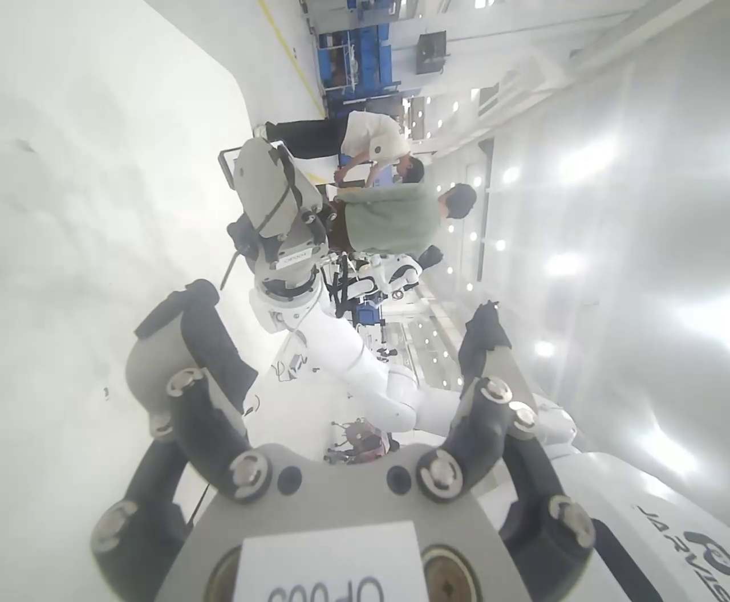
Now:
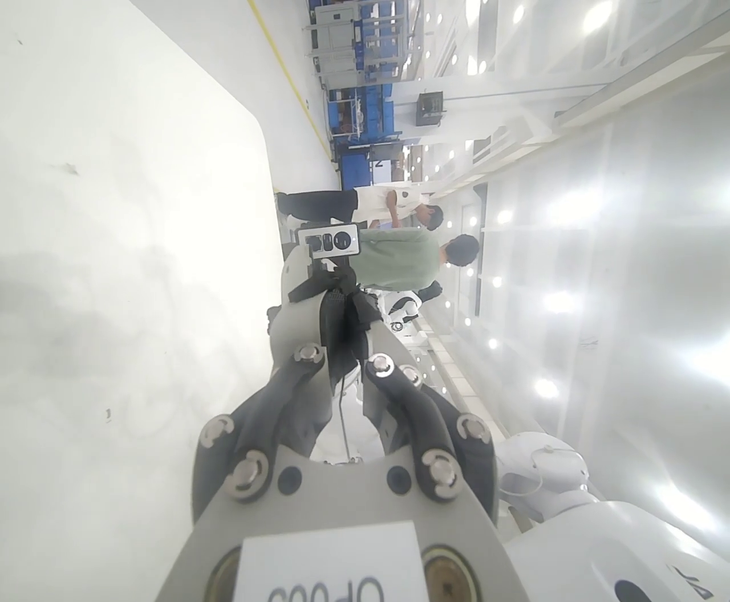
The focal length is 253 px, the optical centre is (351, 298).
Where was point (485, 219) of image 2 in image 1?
[490, 179]
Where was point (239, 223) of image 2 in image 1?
[223, 195]
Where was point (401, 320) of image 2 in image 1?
[402, 288]
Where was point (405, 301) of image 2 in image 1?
[405, 269]
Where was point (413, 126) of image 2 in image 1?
[413, 75]
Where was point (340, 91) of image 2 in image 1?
[331, 35]
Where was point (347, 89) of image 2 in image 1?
[339, 33]
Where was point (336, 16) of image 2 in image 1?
out of view
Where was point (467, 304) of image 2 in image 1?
[470, 270]
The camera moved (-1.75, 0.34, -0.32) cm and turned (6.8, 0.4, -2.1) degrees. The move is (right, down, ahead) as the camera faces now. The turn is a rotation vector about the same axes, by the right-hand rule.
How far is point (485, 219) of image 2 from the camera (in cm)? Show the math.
In image 1: (490, 179)
Lens distortion: small
Corrected for the turn = (490, 179) rotated by (-6.8, -0.4, 2.1) degrees = (485, 219)
Disparity in x = 485 - 485 = 0 px, too small to triangulate
Estimated depth ≈ 540.4 cm
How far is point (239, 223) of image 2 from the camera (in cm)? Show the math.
In image 1: (223, 195)
Lens distortion: small
Corrected for the turn = (223, 195) rotated by (-6.8, -0.4, 2.1) degrees = (229, 224)
Disparity in x = 229 - 239 = -10 px
Pixels from centre = 229 - 351 = -122 px
Depth = (focal length * move right - pixels from centre * move ahead) / disparity = (253 * (-1.75) - (-122) * (-0.32)) / (-10) = (-442.75 - 39.04) / (-10) = -481.79 / (-10) = 48.2 cm
